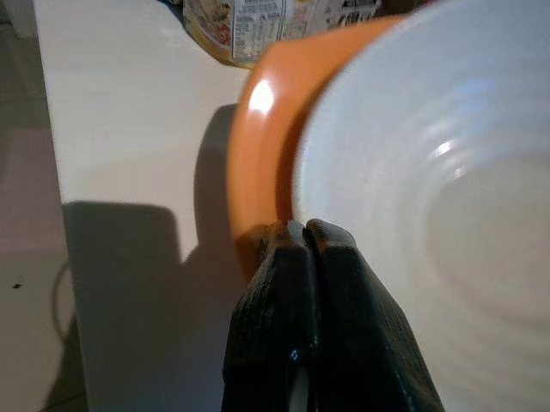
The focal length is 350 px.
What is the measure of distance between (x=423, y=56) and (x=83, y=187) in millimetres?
165

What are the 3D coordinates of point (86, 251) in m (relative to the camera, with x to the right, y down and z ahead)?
(-0.081, 0.019, 0.147)

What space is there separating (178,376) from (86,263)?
0.061 meters

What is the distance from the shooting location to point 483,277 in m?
0.137

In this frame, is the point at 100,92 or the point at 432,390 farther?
the point at 100,92

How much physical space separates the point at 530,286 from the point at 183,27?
11.27 inches

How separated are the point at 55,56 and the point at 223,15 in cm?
11.3

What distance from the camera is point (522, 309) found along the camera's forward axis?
0.128 m

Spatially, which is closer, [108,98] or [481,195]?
[481,195]

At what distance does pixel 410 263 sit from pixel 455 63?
3.52 inches

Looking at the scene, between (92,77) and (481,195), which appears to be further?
(92,77)

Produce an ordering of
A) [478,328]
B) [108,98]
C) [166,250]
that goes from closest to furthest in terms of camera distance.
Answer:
[478,328], [166,250], [108,98]

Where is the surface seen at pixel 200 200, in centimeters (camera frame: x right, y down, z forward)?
(-3.8, -0.3, 17.2)

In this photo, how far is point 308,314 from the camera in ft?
0.200

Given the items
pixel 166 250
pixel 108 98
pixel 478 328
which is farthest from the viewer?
pixel 108 98

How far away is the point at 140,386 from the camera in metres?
0.118

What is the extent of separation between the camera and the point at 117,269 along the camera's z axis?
5.63 inches

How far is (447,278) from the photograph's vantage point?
0.139 m

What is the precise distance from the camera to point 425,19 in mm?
136

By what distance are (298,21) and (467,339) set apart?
221 mm

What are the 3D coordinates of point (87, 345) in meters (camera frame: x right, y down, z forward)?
(-0.069, 0.050, 0.125)

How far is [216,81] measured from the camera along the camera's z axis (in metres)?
0.239

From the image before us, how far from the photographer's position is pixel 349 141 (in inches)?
5.65
